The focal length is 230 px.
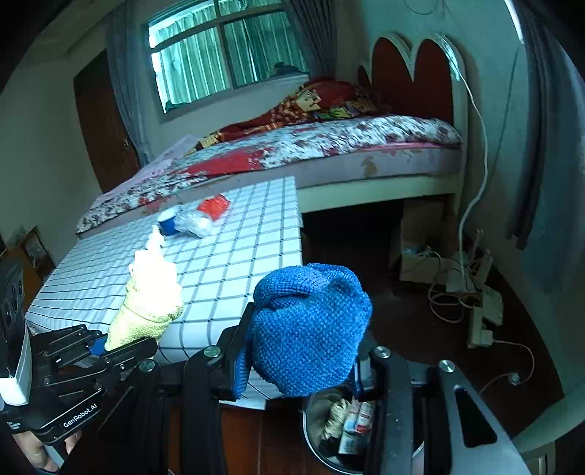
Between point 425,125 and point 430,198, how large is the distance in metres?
0.319

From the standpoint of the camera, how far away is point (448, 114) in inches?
25.14

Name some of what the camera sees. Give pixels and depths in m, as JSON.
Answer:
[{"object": "yellow cloth", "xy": [146, 303], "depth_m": 0.137}, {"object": "checked table", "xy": [226, 263], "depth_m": 0.363}, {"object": "blue knitted cloth", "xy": [310, 329], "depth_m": 0.067}, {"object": "round bin", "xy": [318, 431], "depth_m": 0.403}]

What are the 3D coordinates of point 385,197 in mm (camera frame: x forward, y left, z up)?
(792, -345, 206)

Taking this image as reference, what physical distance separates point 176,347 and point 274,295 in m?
0.243

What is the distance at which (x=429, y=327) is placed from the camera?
616 millimetres

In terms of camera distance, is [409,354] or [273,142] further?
[273,142]

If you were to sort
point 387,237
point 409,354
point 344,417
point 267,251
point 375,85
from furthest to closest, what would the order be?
point 375,85 > point 387,237 > point 409,354 > point 344,417 > point 267,251

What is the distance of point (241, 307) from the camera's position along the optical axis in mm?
276

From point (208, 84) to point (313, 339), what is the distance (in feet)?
8.123

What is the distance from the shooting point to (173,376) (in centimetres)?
6.3

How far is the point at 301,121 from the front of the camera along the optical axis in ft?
4.347

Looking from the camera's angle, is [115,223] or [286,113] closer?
[115,223]

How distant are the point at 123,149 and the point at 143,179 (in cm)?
163.7

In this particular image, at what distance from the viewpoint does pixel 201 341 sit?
0.252 m

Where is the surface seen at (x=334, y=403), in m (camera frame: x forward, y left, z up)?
(0.454, -0.098, -0.372)

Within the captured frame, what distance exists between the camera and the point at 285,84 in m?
1.668

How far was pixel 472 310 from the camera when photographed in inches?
21.90
